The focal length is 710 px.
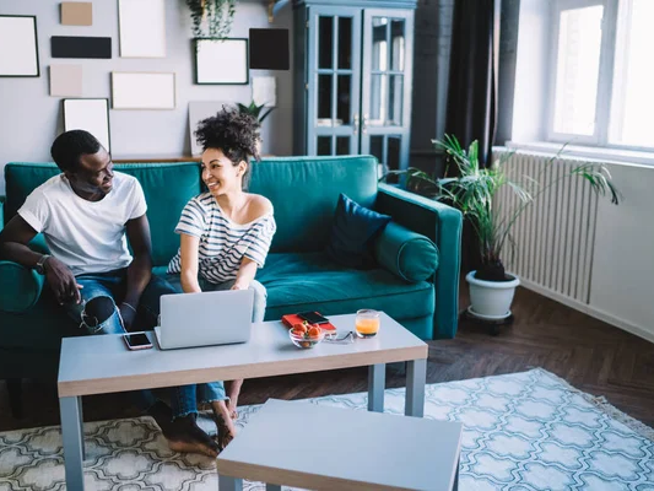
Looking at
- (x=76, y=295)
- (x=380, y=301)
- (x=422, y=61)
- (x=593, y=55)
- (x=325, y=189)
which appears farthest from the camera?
(x=422, y=61)

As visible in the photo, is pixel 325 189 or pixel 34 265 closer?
pixel 34 265

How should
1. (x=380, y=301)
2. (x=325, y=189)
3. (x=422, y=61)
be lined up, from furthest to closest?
1. (x=422, y=61)
2. (x=325, y=189)
3. (x=380, y=301)

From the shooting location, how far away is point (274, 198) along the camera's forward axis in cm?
318

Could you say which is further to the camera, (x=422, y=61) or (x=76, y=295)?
(x=422, y=61)

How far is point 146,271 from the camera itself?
8.14 feet

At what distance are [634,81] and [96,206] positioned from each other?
2.76 metres

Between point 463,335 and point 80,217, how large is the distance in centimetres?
187

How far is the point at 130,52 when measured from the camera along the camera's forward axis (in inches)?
167

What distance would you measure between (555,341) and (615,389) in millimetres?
553

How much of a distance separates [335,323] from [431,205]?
3.43ft

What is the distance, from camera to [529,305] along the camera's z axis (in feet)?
12.8

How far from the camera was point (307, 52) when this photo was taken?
168 inches

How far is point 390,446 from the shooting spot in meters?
1.49

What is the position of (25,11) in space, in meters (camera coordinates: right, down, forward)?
(-1.73, -1.34, 4.02)

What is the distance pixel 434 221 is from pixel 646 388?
1.05 meters

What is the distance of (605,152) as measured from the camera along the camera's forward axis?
12.0 feet

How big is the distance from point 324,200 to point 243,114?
948mm

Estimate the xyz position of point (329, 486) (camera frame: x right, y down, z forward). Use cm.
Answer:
(0, 47, 138)

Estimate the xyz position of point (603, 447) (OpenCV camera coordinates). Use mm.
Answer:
(897, 656, 2323)

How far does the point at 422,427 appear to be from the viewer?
5.16 ft

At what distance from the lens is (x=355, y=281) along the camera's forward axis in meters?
2.77

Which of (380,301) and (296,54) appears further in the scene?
(296,54)
